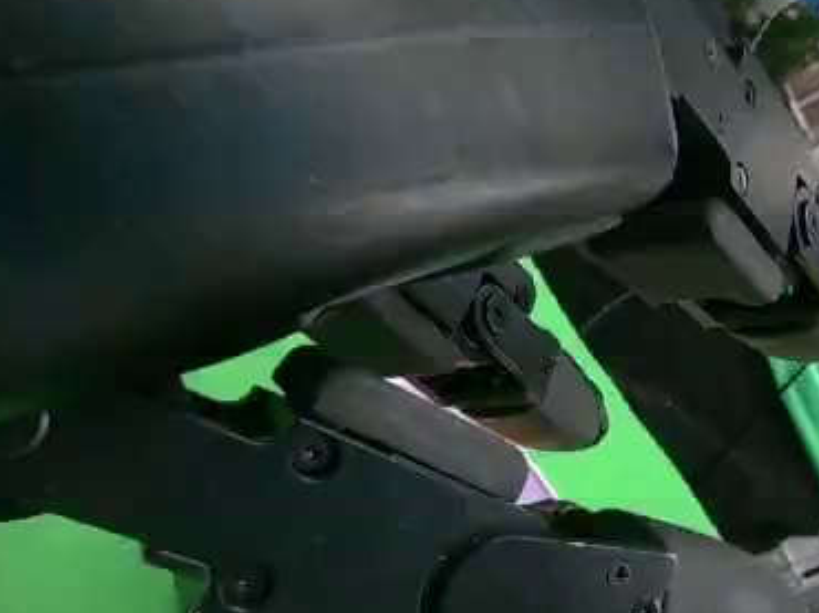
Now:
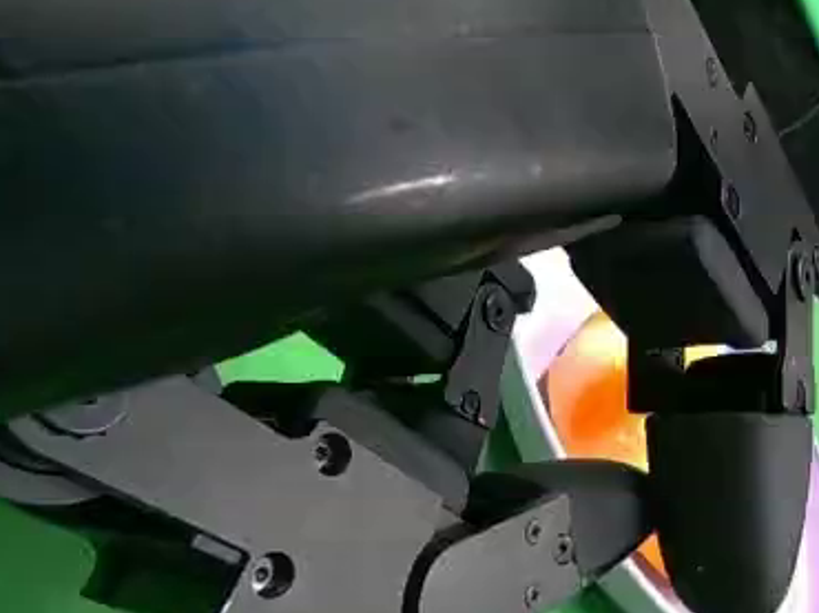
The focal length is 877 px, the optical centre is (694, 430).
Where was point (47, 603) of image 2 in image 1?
out of view
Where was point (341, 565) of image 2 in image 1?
moved
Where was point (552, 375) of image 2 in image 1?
hidden
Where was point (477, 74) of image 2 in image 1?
on the gripper
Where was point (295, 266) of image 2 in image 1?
on the gripper
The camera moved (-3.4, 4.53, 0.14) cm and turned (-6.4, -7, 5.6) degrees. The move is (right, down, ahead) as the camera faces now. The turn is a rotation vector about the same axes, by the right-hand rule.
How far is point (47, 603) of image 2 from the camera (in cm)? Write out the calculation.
Same point in image 1: out of view, so can't triangulate
Depth: about 13.8 cm
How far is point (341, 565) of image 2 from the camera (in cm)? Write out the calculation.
Same point in image 1: it moved, so can't triangulate
Depth: about 8.8 cm
